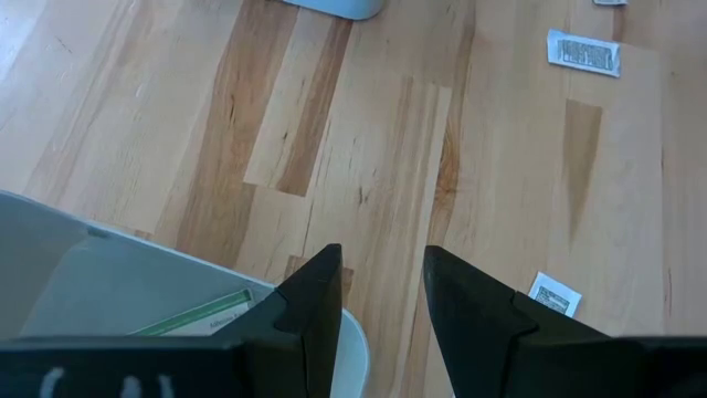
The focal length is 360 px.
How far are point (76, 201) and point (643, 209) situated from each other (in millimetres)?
400

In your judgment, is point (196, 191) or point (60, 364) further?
point (196, 191)

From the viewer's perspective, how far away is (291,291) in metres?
0.073

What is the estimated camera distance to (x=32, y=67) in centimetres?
24.9

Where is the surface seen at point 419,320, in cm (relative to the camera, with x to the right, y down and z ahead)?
(4.1, 7.7, 23.2)

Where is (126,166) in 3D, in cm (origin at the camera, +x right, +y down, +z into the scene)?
(-15.4, -2.4, 23.8)

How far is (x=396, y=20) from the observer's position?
0.947 ft

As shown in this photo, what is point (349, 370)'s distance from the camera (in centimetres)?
22.0

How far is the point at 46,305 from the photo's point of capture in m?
0.210

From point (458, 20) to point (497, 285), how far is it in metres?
0.280

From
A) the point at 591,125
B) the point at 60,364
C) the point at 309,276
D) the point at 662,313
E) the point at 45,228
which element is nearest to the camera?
the point at 60,364

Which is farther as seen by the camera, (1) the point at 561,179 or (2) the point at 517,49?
(2) the point at 517,49

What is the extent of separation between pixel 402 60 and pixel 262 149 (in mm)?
130

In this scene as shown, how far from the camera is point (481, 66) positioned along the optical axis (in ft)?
0.937

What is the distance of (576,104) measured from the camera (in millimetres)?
286

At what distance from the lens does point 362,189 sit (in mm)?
250

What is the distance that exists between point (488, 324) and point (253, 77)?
9.77 inches

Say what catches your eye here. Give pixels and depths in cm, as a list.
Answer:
- green-white strip (193, 318): 21.5 cm
